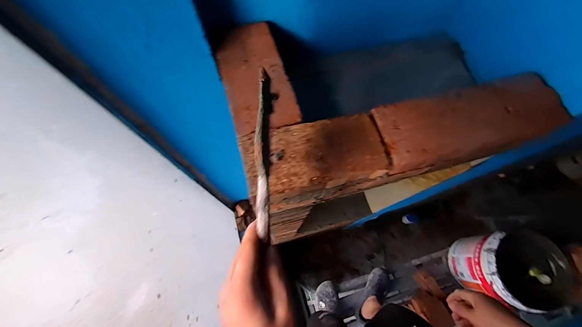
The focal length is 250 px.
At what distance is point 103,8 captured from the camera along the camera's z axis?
0.33m

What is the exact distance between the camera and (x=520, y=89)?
0.43 m

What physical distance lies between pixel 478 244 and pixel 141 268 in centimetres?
135.7

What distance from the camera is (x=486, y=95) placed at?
42.8 cm

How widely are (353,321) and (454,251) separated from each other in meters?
0.64

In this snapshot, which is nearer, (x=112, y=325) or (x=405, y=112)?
(x=112, y=325)

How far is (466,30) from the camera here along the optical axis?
0.57 m

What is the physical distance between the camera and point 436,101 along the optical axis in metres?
0.42

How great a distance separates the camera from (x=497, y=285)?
3.378 ft

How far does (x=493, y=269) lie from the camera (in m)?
1.03

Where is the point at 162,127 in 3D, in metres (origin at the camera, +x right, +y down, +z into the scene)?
(-0.308, -0.086, 0.604)

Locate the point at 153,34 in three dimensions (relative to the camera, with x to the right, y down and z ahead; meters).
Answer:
(-0.206, -0.193, 0.376)

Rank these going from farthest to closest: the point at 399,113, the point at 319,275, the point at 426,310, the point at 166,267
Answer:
the point at 319,275 → the point at 426,310 → the point at 166,267 → the point at 399,113

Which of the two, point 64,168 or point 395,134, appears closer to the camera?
point 64,168

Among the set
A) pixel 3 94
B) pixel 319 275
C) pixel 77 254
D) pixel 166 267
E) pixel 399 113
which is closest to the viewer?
pixel 3 94

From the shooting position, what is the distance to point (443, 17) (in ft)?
1.93

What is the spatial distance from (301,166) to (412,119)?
0.20 meters

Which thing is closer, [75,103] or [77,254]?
[77,254]

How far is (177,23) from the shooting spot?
371mm

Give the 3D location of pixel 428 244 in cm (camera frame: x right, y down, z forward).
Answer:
(116.7, 69.1, 214.5)

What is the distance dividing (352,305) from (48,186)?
51.82 inches

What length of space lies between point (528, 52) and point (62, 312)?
2.749 feet

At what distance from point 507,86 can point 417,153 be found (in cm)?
21.4
